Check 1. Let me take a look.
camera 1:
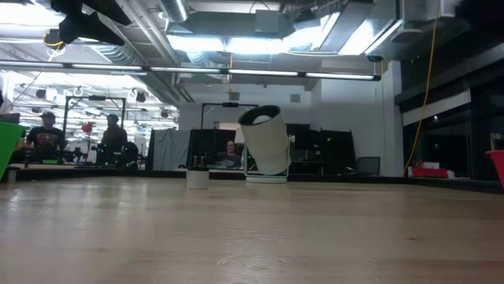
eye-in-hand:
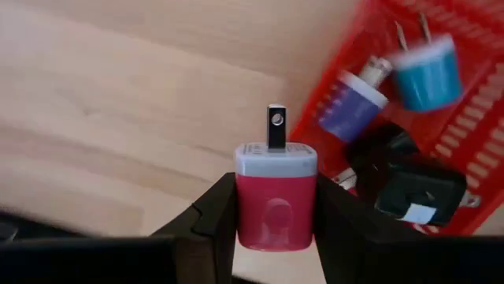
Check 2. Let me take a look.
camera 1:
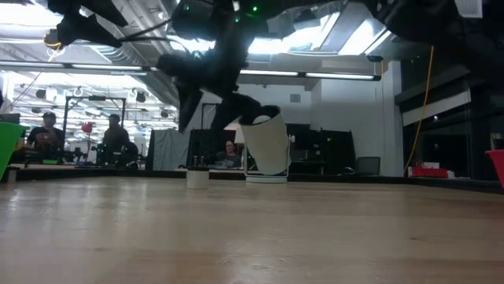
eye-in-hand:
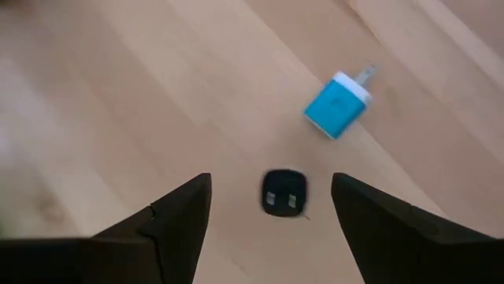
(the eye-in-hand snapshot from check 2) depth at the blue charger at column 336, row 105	16 centimetres.
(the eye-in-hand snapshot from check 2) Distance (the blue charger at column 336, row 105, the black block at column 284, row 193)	6 centimetres.
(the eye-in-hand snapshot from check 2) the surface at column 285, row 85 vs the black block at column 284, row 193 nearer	The black block at column 284, row 193.
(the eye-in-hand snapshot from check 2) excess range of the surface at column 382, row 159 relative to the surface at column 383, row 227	11 centimetres.
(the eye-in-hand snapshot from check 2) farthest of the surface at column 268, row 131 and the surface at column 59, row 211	The surface at column 59, row 211.
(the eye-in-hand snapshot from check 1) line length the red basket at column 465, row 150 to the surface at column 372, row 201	9 centimetres.
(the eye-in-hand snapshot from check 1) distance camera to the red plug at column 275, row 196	8 centimetres.
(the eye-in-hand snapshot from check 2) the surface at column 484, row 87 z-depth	17 centimetres.
